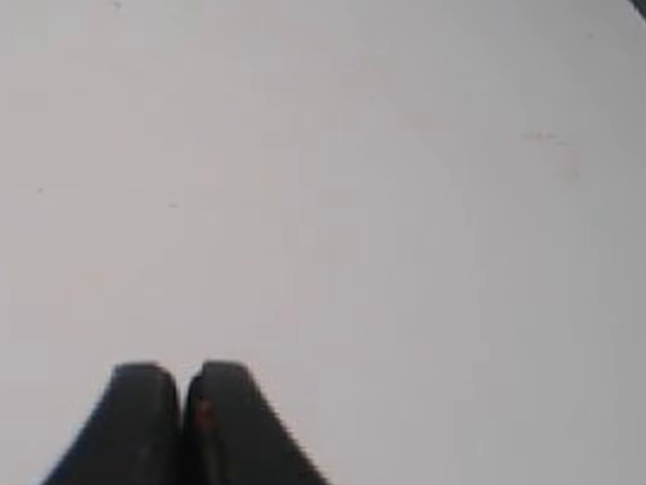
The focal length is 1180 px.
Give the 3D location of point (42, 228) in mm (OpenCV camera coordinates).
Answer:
(-105, -5, 437)

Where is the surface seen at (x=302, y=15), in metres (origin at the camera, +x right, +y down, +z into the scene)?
(-0.010, -0.116, 0.607)

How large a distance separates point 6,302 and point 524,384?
0.572 feet

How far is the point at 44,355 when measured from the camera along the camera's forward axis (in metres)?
0.381

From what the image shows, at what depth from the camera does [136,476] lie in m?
0.091

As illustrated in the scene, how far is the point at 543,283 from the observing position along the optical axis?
1.463 feet

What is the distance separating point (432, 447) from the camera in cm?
37.2

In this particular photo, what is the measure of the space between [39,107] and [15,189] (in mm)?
64

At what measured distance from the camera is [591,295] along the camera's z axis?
0.444 m

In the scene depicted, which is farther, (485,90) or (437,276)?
(485,90)

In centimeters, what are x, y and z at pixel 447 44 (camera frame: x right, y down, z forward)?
(6.1, -9.8, 59.5)

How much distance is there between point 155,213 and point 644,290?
7.08 inches

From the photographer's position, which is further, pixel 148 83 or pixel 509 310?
pixel 148 83

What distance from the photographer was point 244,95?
1.753 ft

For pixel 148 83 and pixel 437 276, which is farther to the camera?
pixel 148 83

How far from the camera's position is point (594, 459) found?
377 millimetres

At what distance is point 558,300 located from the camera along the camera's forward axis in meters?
0.439

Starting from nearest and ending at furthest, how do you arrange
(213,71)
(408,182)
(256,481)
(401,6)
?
(256,481), (408,182), (213,71), (401,6)

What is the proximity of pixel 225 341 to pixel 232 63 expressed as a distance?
19.6cm

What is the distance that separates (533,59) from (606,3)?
87 millimetres

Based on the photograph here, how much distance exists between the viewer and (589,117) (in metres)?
0.551

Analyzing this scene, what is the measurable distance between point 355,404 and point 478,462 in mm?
41

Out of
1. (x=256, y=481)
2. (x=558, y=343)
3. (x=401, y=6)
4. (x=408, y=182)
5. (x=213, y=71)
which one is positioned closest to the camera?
(x=256, y=481)
